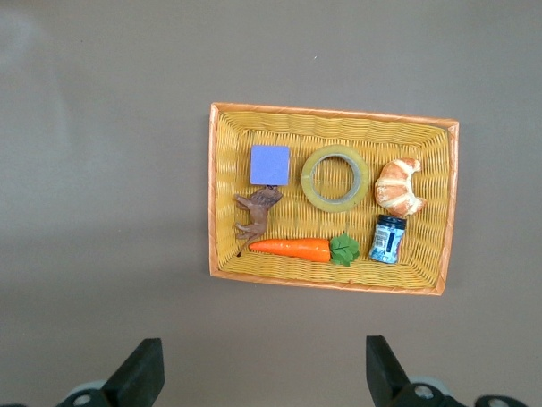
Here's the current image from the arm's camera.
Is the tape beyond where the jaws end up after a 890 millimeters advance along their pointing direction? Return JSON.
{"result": false}
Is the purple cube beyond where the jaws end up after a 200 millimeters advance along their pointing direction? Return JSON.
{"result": true}
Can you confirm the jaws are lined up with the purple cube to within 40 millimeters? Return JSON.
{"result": false}
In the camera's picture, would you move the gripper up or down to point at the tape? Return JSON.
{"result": "up"}
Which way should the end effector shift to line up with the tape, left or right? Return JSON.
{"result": "right"}
